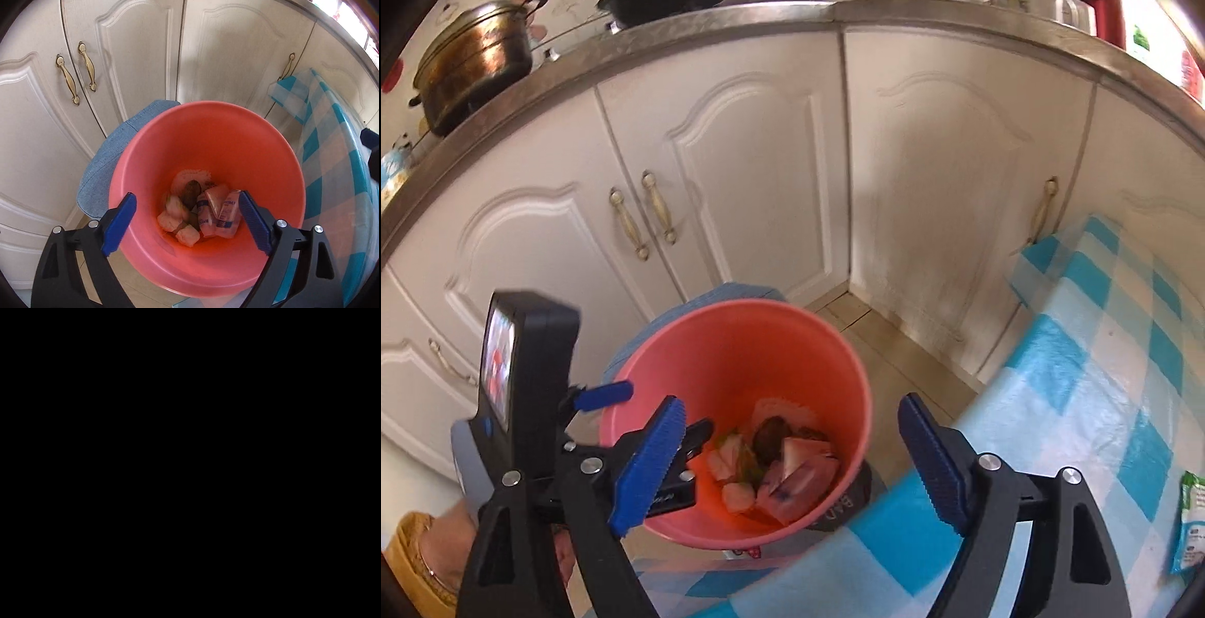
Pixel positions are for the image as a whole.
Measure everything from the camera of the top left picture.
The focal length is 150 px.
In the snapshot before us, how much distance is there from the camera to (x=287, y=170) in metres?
0.17

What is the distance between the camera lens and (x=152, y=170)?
207mm

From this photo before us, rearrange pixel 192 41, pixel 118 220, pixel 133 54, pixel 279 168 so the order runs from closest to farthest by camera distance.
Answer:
pixel 118 220, pixel 279 168, pixel 133 54, pixel 192 41

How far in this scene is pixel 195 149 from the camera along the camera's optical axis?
0.860 ft

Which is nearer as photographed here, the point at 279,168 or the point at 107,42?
the point at 279,168

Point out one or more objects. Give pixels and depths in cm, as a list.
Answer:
- blurred green packet (174, 205): 29.3 cm
- salmon-pink trash bucket (237, 132): 21.5 cm
- blue cloth-covered seat (111, 154): 17.0 cm

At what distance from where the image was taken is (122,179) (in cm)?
11.6

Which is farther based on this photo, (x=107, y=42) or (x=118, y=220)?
(x=107, y=42)

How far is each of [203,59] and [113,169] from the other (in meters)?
0.51

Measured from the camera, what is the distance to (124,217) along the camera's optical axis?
0.09 m

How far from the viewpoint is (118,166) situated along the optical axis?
12.4 cm

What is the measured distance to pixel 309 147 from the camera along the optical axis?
0.20 m

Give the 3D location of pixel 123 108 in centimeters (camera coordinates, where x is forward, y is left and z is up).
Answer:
(41.0, 20.0, 14.7)

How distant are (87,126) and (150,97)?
27.1cm

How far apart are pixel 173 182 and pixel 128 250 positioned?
0.751 feet

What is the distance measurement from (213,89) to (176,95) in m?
0.21

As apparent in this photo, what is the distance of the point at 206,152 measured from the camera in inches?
10.73

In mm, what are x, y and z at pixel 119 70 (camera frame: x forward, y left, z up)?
(306, 178, 224)
